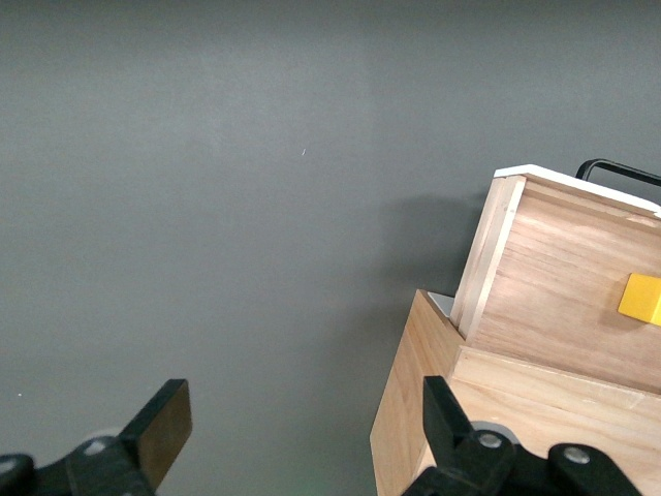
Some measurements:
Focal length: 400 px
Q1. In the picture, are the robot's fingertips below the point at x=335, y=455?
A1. no

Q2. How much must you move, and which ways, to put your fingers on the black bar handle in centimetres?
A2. right 30.1, up 13.0, forward 26.4

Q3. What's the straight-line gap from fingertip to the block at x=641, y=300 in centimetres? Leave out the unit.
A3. 44.1

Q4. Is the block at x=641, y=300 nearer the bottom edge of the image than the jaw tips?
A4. no

